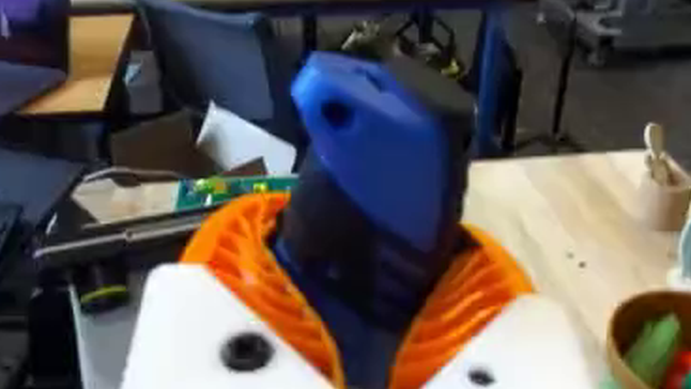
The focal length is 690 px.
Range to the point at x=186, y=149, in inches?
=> 45.2 in.
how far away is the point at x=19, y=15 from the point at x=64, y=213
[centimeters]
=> 76.6 cm.
